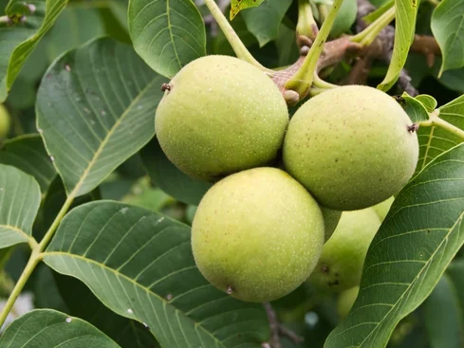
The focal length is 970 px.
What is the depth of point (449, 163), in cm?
35.6
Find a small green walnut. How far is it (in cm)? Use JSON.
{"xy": [351, 147], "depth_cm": 33.6}
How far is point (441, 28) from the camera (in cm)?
43.5
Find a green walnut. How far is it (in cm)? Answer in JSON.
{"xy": [257, 234], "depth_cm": 32.7}
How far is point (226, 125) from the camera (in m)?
0.34
